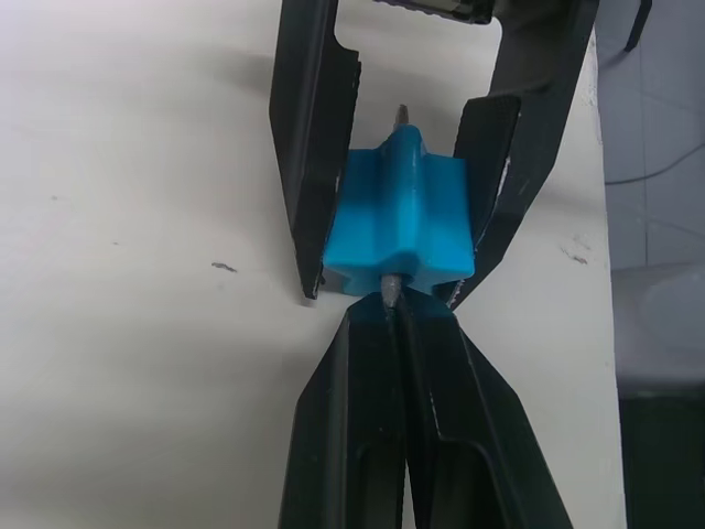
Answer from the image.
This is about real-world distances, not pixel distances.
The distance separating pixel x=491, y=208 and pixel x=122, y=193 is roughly 9.6 cm.
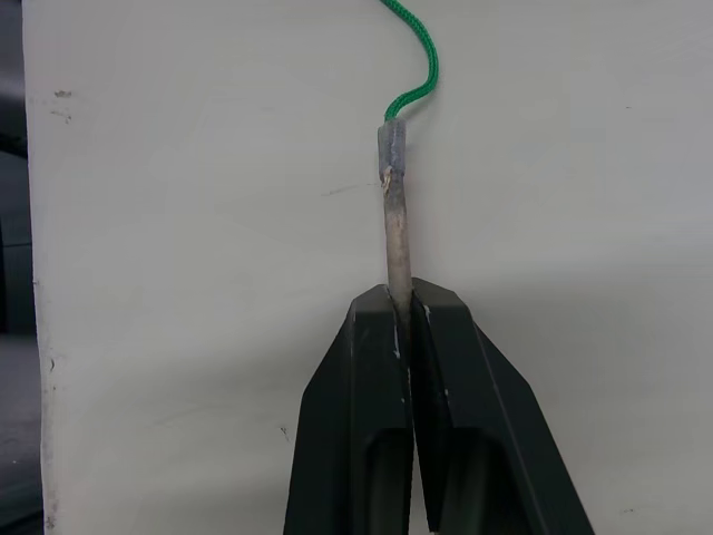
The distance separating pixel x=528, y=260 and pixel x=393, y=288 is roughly 3.4 cm.
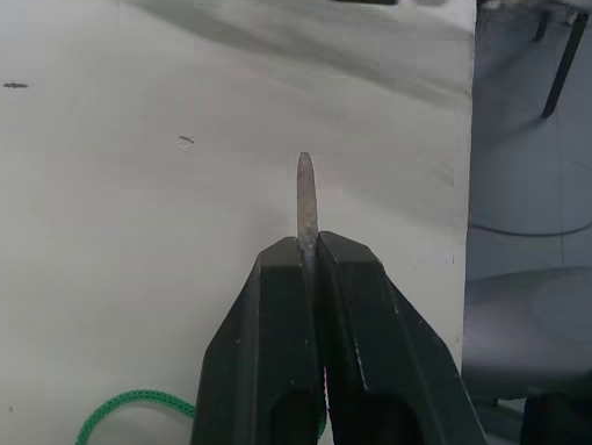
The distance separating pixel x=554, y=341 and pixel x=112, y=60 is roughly 31.6 cm.
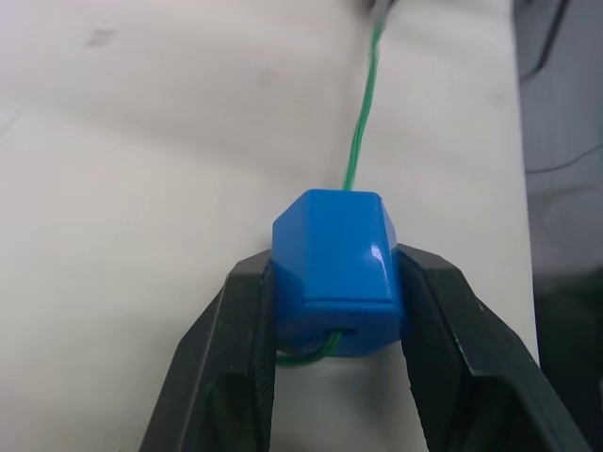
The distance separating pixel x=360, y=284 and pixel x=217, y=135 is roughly 7.4 cm.
